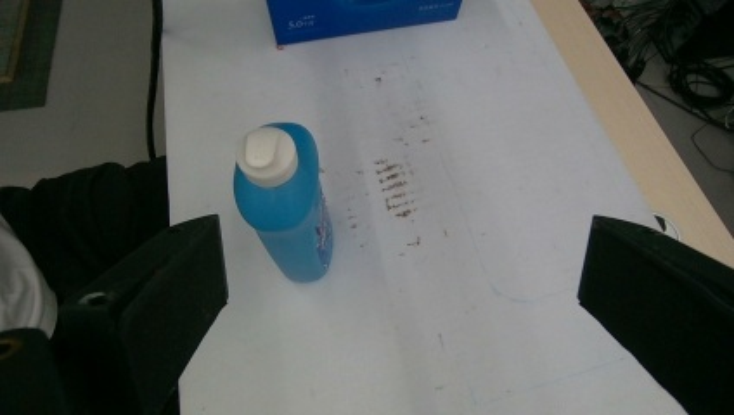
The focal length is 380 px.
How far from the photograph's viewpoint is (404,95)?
0.45 meters

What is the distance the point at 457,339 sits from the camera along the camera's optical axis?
0.35 metres

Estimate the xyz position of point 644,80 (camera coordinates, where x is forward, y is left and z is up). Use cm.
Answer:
(135.2, -101.4, 46.6)

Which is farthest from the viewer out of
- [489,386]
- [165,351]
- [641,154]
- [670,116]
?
[670,116]

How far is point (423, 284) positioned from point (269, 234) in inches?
7.34

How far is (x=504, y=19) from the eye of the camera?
50.9 centimetres

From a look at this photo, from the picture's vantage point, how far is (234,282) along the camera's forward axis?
36.4 centimetres

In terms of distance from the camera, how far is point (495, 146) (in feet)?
1.42

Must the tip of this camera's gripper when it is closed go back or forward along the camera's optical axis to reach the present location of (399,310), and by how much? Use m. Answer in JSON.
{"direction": "forward", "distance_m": 0.245}

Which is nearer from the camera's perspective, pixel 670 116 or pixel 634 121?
pixel 634 121

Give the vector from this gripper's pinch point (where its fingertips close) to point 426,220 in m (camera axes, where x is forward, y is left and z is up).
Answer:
(0.281, -0.055, -0.004)

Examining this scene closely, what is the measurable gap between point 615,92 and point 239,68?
48.6cm

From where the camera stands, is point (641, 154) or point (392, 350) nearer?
point (392, 350)

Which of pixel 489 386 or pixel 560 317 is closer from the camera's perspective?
pixel 489 386

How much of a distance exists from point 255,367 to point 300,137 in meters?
0.22

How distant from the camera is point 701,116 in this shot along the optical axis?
1.30 metres

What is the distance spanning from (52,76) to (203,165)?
125.6cm

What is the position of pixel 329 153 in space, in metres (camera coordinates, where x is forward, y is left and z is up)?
(0.421, 0.040, 0.062)

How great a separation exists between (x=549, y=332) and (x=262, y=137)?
317 mm

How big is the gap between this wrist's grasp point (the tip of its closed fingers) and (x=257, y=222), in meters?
0.14

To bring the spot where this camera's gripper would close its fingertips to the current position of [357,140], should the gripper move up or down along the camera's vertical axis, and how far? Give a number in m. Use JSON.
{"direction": "up", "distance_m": 0.085}

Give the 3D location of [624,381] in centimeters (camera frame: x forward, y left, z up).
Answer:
(33.9, -23.5, -15.7)

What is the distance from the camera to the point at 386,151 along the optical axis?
424 millimetres

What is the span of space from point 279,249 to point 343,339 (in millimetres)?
128

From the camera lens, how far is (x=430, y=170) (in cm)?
41.6

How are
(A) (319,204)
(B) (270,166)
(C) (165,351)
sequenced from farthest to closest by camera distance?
(A) (319,204) → (B) (270,166) → (C) (165,351)

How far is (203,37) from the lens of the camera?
18.94 inches
